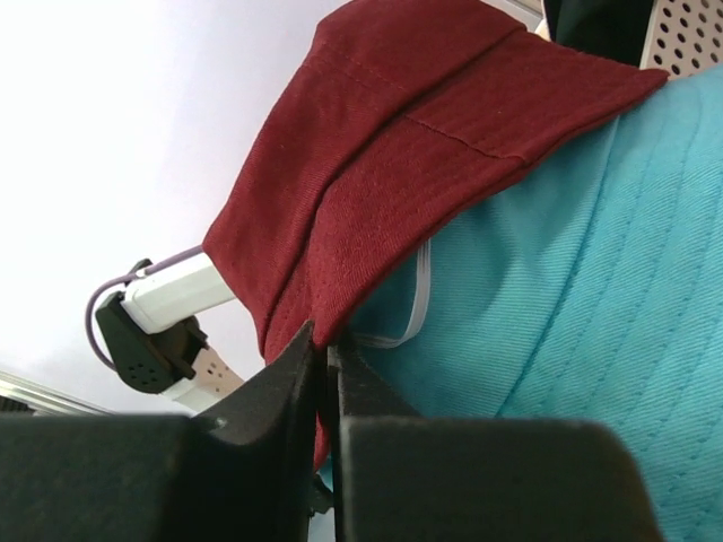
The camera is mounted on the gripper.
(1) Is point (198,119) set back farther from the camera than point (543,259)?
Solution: Yes
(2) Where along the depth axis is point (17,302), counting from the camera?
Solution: Approx. 88.7 cm
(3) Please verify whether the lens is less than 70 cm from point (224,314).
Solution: No
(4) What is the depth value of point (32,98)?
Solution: Approx. 80.6 cm
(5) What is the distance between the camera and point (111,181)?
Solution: Approx. 84.7 cm
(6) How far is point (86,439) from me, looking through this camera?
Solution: Approx. 3.3 cm
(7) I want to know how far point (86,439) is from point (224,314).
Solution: Approx. 92.3 cm
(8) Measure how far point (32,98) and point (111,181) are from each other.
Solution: Approx. 18.5 cm
